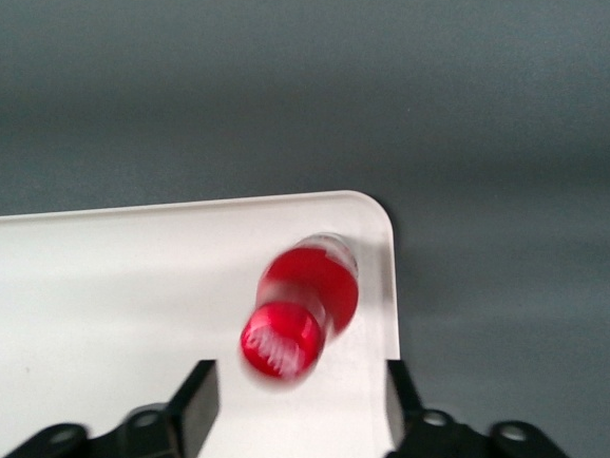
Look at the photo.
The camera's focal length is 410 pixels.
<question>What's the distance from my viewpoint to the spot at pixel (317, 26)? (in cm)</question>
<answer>30.9cm.</answer>
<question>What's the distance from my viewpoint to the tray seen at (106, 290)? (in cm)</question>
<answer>33.1cm.</answer>
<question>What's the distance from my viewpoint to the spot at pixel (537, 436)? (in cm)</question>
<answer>9.1cm.</answer>
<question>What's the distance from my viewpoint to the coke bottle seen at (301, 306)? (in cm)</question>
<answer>17.7cm.</answer>
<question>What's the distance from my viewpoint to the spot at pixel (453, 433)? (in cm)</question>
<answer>9.5cm.</answer>
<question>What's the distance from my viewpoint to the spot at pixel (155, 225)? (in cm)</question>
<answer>32.5cm.</answer>
